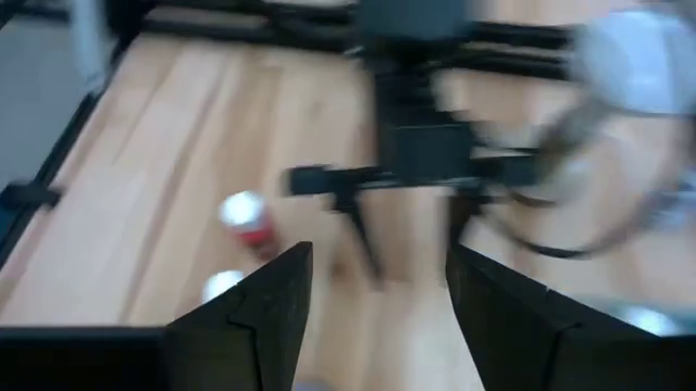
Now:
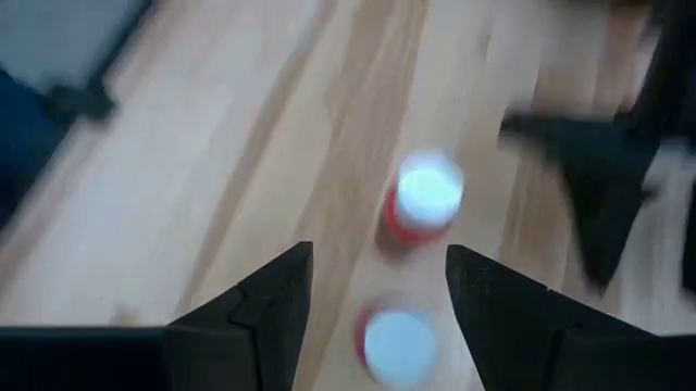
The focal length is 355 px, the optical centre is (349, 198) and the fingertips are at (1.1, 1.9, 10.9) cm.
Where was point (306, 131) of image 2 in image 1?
[199, 189]
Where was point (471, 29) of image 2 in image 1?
[308, 101]
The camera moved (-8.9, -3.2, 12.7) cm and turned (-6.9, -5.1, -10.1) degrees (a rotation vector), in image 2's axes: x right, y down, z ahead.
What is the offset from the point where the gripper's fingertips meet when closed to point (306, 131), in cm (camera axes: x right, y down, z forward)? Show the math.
In image 1: (199, 189)
Lens distortion: small
With the camera's turn undone = (199, 189) rotated by (6.9, 5.1, 10.1) degrees = (241, 124)
Shift in x = 241 - 306 = -65 px
Pixels from centre = 241 - 349 = -108 px
Depth = (focal length × move right - pixels from centre × move ahead) / shift = (355 × (-8.9) - (-108) × 12.7) / (-65) = (-3159.5 - (-1371.6)) / (-65) = -1787.9 / (-65) = 27.5 cm
Right of the camera = (x - centre x) × depth / focal length = (306 - 349) × 27.5 / 355 = -3.3 cm
Down from the camera = (y - centre y) × depth / focal length = (131 - 198) × 27.5 / 355 = -5.2 cm
From the fingertips = (right, down, depth) - fingertips = (-3.3, -5.2, 27.5) - (1.1, 1.9, 10.9) = (-4.4, -7.1, 16.6) cm
If I closed now, would that point be between the fingertips? no
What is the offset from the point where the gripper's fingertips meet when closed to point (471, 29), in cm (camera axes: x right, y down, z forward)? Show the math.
In image 1: (308, 101)
Lens distortion: small
With the camera's turn undone = (308, 101) rotated by (6.9, 5.1, 10.1) degrees = (361, 51)
Shift in x = 361 - 471 = -110 px
Pixels from centre = 361 - 349 = 12 px
Depth = (focal length × move right - pixels from centre × move ahead) / shift = (355 × (-8.9) - 12 × 12.7) / (-110) = (-3159.5 - 152.4) / (-110) = -3311.9 / (-110) = 30.1 cm
Right of the camera = (x - centre x) × depth / focal length = (471 - 349) × 30.1 / 355 = 10.3 cm
Down from the camera = (y - centre y) × depth / focal length = (29 - 198) × 30.1 / 355 = -14.3 cm
From the fingertips = (right, down, depth) - fingertips = (10.3, -14.3, 30.1) - (1.1, 1.9, 10.9) = (9.2, -16.2, 19.2) cm
If I closed now, would that point be between the fingertips? no
